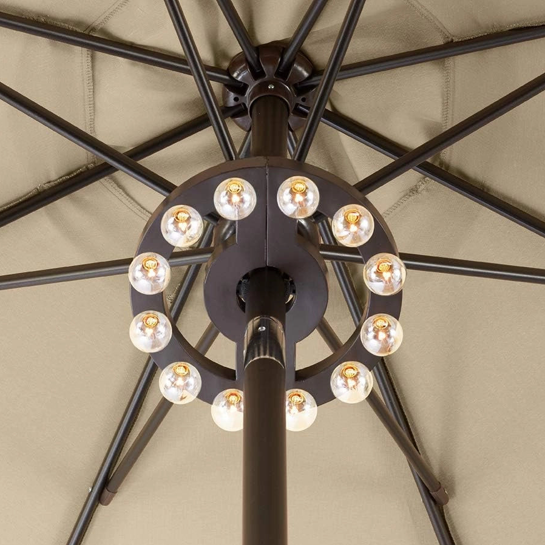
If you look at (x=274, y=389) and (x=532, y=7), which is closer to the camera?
(x=274, y=389)

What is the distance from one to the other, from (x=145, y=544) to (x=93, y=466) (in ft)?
1.60

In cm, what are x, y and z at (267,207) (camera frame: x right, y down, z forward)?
(-2, -21, 318)

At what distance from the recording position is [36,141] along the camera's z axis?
4.38 metres

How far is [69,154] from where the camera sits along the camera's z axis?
14.6ft

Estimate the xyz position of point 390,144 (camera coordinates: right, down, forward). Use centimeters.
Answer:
(54, -58, 446)

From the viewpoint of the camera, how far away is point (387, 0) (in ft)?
13.7

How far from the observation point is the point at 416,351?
471 centimetres

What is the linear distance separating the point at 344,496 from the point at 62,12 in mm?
2638

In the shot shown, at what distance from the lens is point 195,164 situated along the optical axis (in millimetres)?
4627

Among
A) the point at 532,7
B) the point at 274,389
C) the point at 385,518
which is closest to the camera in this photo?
the point at 274,389

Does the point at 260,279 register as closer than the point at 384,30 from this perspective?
Yes

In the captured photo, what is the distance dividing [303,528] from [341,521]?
20 centimetres

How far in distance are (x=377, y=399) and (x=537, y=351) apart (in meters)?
0.96

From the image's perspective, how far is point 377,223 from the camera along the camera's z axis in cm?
322

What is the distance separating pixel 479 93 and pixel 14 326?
2.38 meters

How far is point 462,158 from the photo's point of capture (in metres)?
4.42

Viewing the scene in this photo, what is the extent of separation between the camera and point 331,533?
4.90 metres

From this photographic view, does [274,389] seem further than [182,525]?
No

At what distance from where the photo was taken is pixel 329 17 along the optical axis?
4236mm

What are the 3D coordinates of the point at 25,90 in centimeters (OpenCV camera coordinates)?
(-110, -81, 436)

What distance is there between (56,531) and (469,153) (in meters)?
2.68

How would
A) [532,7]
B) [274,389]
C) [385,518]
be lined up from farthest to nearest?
[385,518] > [532,7] > [274,389]
